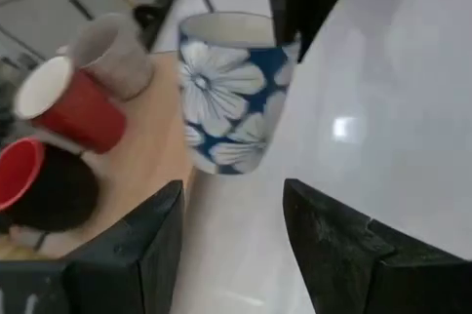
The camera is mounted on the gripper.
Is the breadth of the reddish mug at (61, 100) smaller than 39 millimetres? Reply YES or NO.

NO

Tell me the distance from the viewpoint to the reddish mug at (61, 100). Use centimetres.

36.3 centimetres

